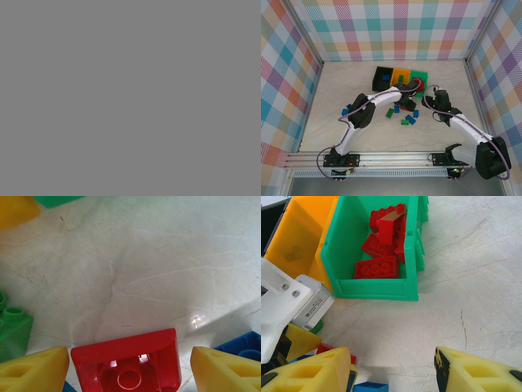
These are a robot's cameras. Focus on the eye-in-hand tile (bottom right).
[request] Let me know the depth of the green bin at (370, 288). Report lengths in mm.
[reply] The green bin at (370, 288) sits about 207 millimetres away.
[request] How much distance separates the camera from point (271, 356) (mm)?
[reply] 124 millimetres, roughly.
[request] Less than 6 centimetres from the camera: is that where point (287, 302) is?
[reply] No.
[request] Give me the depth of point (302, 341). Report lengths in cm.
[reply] I'd estimate 21 centimetres.
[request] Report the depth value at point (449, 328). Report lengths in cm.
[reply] Close to 19 centimetres.
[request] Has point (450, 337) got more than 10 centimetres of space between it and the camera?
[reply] Yes.
